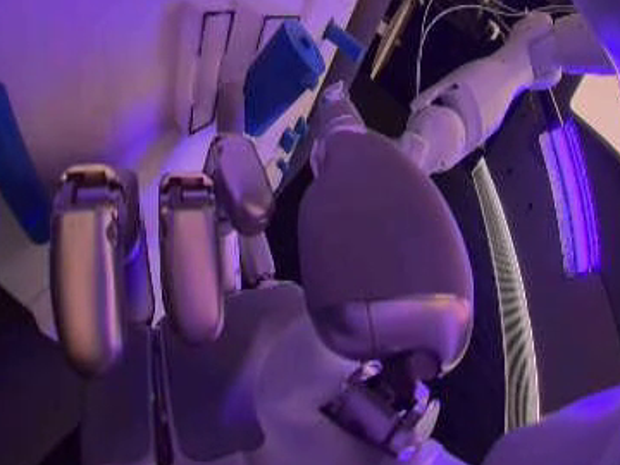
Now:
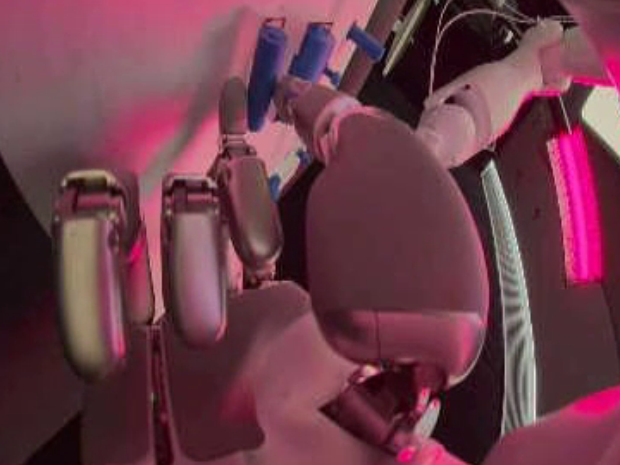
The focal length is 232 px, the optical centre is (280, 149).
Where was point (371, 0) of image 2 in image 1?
[352, 0]
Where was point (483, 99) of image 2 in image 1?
[471, 97]
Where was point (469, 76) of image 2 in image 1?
[456, 75]
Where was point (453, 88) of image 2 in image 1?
[440, 89]
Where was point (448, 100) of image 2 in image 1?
[435, 101]
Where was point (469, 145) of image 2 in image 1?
[458, 146]
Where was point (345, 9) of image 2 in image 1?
[322, 8]
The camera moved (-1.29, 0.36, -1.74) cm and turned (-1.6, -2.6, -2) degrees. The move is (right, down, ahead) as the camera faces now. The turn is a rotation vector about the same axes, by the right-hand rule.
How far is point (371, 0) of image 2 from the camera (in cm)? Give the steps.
Match in image 1: (352, 0)
Lens distortion: too large to triangulate
Estimated depth ~ 27.2 cm
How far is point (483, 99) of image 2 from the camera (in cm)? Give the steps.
Match in image 1: (471, 97)
Lens distortion: too large to triangulate
Estimated depth ~ 30.9 cm
